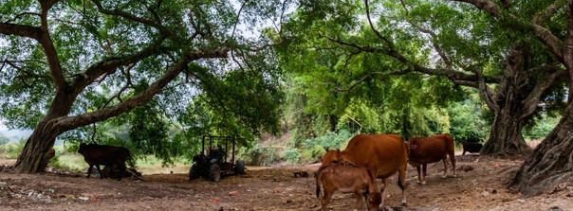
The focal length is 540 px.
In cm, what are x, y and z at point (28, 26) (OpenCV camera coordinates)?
(-655, -202, 1421)

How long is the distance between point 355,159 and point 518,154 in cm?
1218

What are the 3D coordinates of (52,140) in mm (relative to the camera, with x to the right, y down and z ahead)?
(-6323, 943, 15174)

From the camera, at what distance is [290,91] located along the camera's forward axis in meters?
33.9

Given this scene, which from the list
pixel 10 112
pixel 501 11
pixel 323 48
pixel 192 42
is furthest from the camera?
pixel 323 48

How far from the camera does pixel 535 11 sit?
12865mm

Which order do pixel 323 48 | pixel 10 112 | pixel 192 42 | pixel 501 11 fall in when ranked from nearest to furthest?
pixel 501 11 < pixel 192 42 < pixel 10 112 < pixel 323 48

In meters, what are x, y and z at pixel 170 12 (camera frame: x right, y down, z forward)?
(-2.83, -2.29, 13.38)

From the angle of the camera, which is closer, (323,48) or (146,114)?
(146,114)

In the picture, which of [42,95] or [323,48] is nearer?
[42,95]

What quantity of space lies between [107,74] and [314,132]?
19.6 m

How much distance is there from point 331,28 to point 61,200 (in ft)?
35.2

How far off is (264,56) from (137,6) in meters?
3.61

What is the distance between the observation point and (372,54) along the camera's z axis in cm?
2196

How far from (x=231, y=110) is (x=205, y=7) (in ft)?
11.4

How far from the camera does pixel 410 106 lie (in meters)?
29.9

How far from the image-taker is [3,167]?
15898mm

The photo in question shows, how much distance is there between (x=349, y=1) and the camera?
64.8 ft

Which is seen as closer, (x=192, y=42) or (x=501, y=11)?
(x=501, y=11)

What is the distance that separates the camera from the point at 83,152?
52.2 feet

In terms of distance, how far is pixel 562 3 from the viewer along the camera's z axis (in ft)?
48.3

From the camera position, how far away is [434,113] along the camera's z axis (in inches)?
1245

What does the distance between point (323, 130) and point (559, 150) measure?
24142mm
